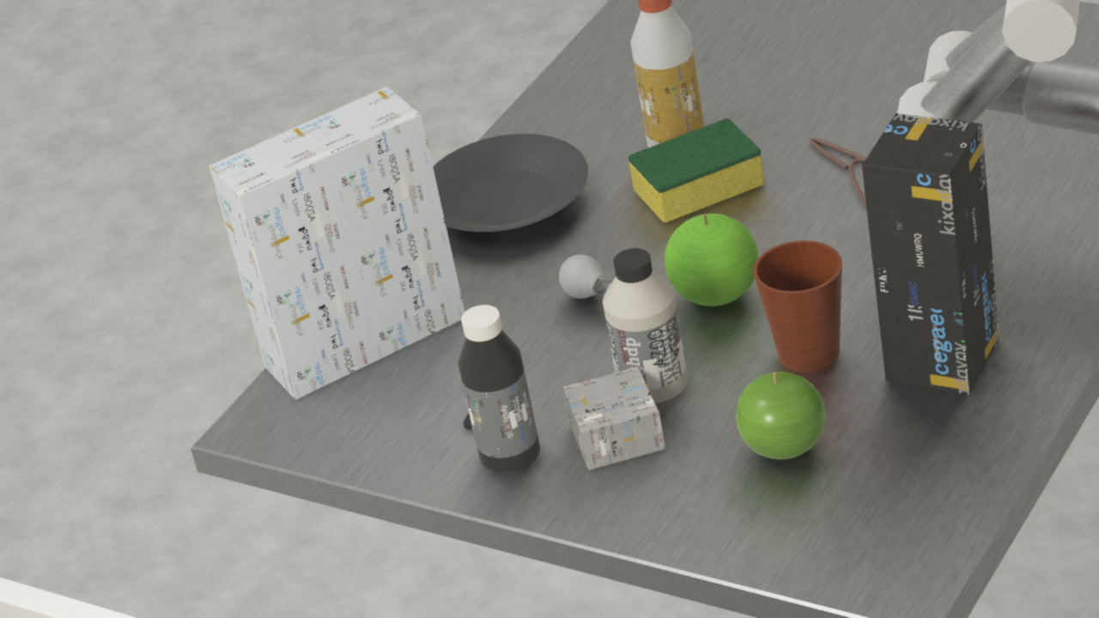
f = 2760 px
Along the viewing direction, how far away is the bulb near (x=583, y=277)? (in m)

2.37m

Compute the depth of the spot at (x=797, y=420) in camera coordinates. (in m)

2.14m

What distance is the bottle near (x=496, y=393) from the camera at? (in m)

2.18m

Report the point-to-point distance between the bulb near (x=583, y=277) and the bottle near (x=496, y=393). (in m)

0.23m

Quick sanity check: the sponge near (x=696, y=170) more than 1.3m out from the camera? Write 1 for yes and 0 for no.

1

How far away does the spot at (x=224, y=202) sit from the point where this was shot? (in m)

2.27m

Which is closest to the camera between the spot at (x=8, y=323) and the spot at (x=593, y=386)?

the spot at (x=593, y=386)

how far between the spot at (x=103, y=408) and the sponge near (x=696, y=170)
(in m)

1.62m

